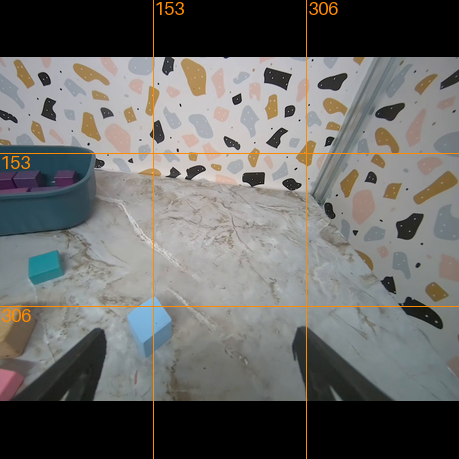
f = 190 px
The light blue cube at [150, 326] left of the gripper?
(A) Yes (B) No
(A)
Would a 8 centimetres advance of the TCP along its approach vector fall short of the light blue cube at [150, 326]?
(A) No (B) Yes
(A)
